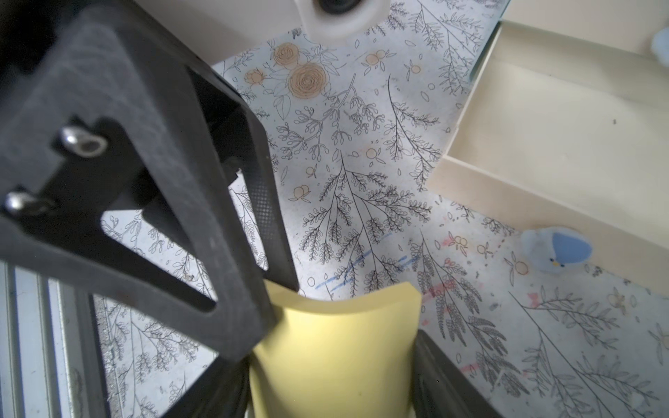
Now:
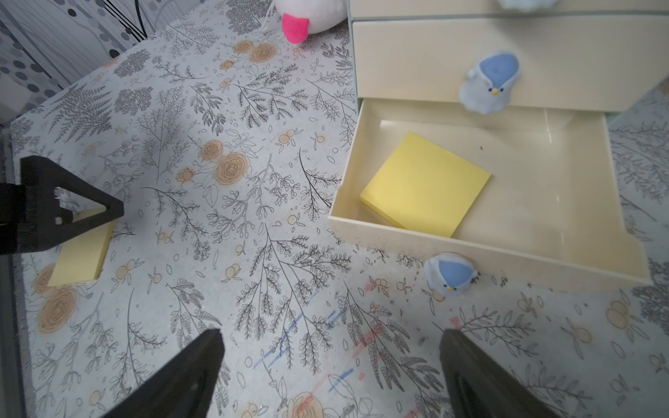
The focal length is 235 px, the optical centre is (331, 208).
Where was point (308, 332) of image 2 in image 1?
[376, 270]
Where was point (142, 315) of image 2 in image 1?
hidden
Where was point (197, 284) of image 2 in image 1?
hidden
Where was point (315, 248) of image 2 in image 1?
[393, 189]
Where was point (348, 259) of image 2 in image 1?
[428, 209]
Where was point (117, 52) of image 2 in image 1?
out of view
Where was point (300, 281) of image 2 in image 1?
[373, 219]
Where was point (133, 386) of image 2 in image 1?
[197, 273]
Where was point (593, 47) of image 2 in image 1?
out of view
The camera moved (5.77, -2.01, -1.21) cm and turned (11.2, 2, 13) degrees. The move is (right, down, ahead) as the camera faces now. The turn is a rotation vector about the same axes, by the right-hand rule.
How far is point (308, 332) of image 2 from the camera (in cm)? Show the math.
Match in image 1: (376, 270)
Lens distortion: small, but non-square pixels can throw off triangulation
Depth ≈ 18.0 cm
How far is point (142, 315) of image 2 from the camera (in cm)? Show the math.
Match in image 1: hidden, so can't triangulate
Depth ≈ 20.8 cm
